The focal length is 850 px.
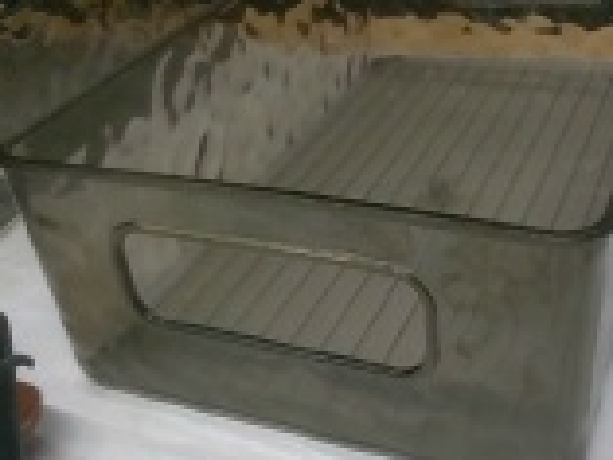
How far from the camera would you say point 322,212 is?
7.03 inches

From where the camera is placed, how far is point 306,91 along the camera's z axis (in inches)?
14.78

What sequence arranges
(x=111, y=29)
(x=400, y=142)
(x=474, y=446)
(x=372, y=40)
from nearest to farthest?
(x=474, y=446)
(x=400, y=142)
(x=111, y=29)
(x=372, y=40)

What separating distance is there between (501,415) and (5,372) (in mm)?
131

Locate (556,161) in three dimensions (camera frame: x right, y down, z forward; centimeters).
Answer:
(9.8, -2.6, 33.2)

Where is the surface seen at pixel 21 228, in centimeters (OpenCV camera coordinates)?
(-11.2, 0.0, 34.3)

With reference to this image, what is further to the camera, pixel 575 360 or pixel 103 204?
pixel 103 204

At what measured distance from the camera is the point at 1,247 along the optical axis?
1.090 feet

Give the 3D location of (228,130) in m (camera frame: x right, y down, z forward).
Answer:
(-0.029, -0.037, 0.324)

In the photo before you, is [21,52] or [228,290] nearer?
[228,290]

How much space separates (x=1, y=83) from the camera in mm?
329

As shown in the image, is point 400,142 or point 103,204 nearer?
point 103,204

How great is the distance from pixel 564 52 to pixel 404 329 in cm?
21.0

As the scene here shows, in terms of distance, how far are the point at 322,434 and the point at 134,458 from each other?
52mm

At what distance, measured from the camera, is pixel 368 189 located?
0.333 meters

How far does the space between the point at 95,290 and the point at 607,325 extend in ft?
0.432

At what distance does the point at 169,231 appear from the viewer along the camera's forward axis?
0.671 feet

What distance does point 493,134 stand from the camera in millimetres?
358

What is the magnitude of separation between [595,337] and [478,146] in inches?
7.28

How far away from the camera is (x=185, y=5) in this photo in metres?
0.441

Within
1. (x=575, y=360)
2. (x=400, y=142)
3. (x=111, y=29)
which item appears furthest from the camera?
(x=111, y=29)

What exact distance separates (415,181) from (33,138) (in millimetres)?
152

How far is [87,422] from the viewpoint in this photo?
0.797ft
